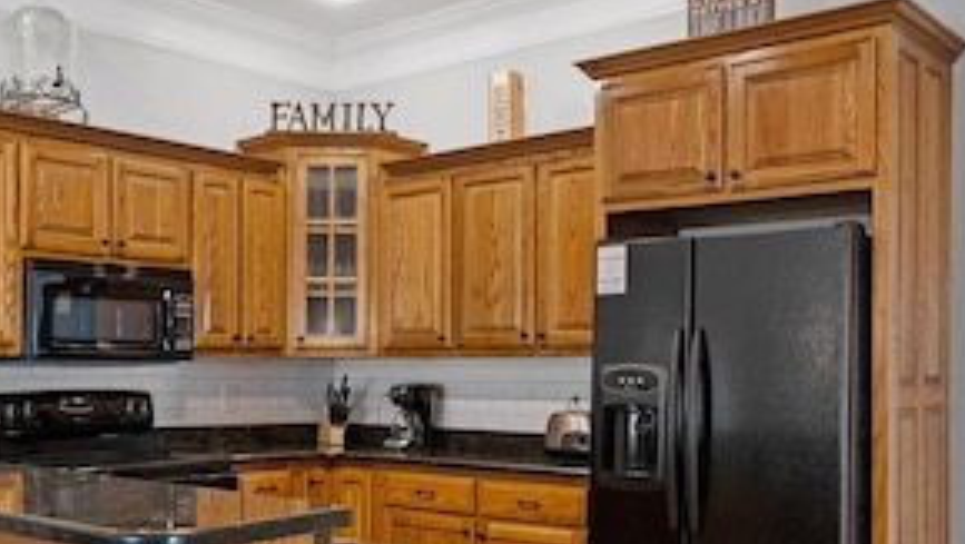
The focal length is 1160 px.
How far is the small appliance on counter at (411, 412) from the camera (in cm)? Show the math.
Endpoints: (415, 382), (415, 450)
Physical size ≈ 32.6 cm
Apparent size = 450 − 382 = 68 px
Depth = focal length × physical size ÷ apparent size = 1160 × 32.6 ÷ 68 = 556.1 cm
